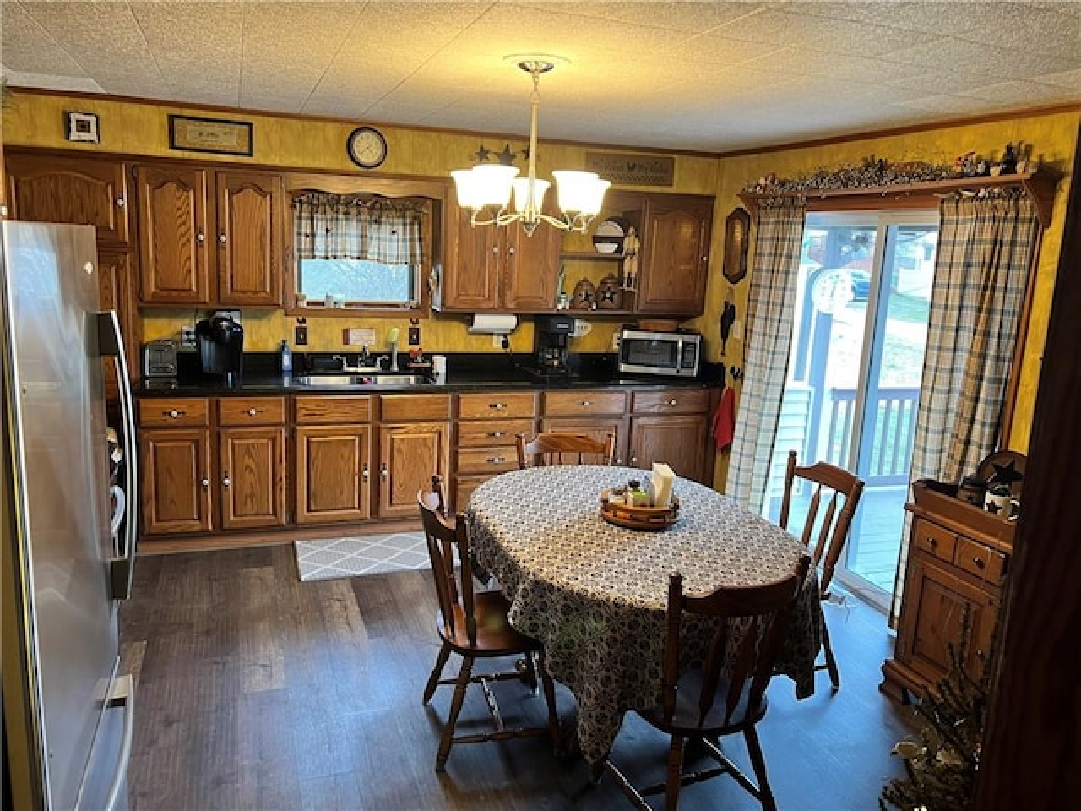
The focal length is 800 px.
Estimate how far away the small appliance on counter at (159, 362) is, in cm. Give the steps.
Opposite edges: (159, 339), (159, 379)
Actual span ≈ 23.2 cm
Span in the image = 379 − 339 = 40 px
Distance = focal length × actual span / span in the image = 800 × 23.2 / 40 = 464.0 cm
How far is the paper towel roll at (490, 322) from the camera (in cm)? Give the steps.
Opposite edges: (470, 323), (518, 324)
Actual span ≈ 31.7 cm
Span in the image = √((518 − 470)² + (324 − 323)²) = 48 px
Distance = focal length × actual span / span in the image = 800 × 31.7 / 48 = 528.3 cm
